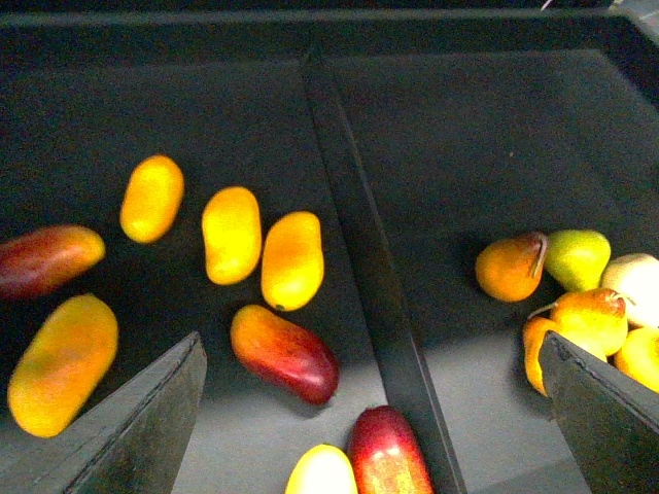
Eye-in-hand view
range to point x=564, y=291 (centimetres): 49
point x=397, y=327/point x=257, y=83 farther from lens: point x=257, y=83
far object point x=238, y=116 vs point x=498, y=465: point x=238, y=116
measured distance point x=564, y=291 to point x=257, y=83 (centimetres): 52
